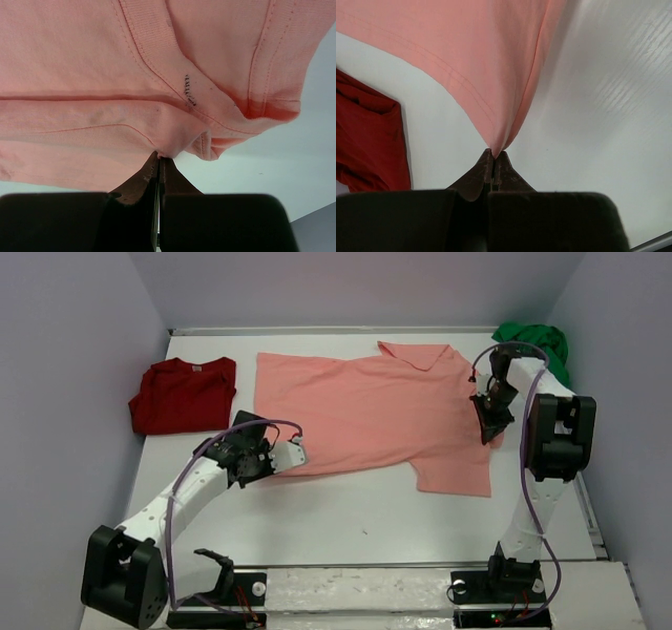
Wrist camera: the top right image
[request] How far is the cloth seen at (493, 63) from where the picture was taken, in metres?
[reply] 0.165 m
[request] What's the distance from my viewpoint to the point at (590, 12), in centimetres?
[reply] 14.0 cm
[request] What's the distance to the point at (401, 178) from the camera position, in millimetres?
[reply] 350 mm
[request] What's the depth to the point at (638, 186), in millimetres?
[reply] 205 mm
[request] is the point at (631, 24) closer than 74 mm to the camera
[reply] no
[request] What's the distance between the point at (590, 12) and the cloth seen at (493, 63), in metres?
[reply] 0.078 m
